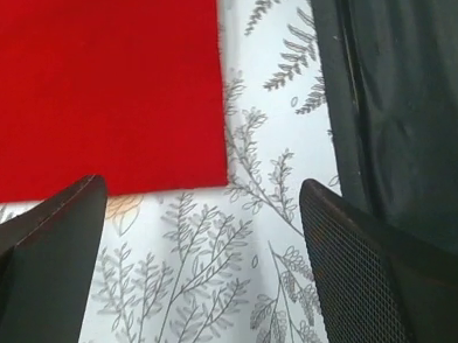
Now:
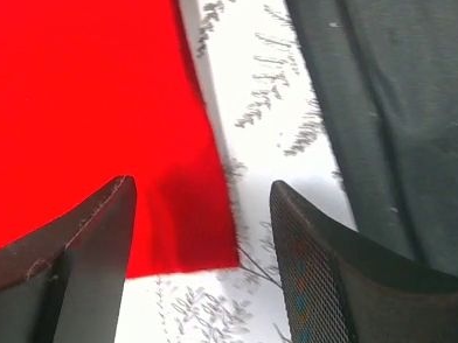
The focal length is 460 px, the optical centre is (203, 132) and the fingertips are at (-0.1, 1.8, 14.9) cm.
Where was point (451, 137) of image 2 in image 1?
[406, 119]
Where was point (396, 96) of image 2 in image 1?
[375, 86]
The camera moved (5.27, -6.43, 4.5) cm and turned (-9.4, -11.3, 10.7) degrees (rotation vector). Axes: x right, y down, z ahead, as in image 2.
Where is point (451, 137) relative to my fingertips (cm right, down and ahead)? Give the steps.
In image 1: (406, 119)
Lens distortion: small
Without the rotation = (406, 119) rotated by (9.4, 11.3, -10.7) degrees = (519, -16)
Shift in y = -16 - 137 = -153 px
Pixels from centre = -16 - 132 = -148 px
Depth = (focal length * move down - pixels from centre * move ahead) / shift = (460 * (-6.43) - (-148) * 4.5) / (-153) = (-2957.8 - (-666)) / (-153) = -2291.8 / (-153) = 15.0 cm
Right of the camera = (x - centre x) * depth / focal length = (451 - 203) * 15.0 / 460 = 8.1 cm
Down from the camera = (y - centre y) * depth / focal length = (137 - 132) * 15.0 / 460 = 0.2 cm
From the fingertips = (right, down, depth) - fingertips = (8.1, 0.2, 15.0) - (-0.1, 1.8, 14.9) = (8.2, -1.6, 0.1) cm
Between the fingers? no
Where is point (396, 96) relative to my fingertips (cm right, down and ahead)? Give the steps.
In image 1: (375, 86)
Lens distortion: small
Without the rotation = (375, 86) rotated by (9.4, 11.3, -10.7) degrees = (476, -46)
Shift in y = -46 - 96 = -142 px
Pixels from centre = -46 - 132 = -178 px
Depth = (focal length * move down - pixels from centre * move ahead) / shift = (460 * (-6.43) - (-178) * 4.5) / (-142) = (-2957.8 - (-801)) / (-142) = -2156.8 / (-142) = 15.2 cm
Right of the camera = (x - centre x) * depth / focal length = (396 - 203) * 15.2 / 460 = 6.4 cm
Down from the camera = (y - centre y) * depth / focal length = (96 - 132) * 15.2 / 460 = -1.2 cm
From the fingertips = (right, down, depth) - fingertips = (6.4, -1.2, 15.2) - (-0.1, 1.8, 14.9) = (6.5, -3.0, 0.3) cm
Between the fingers? no
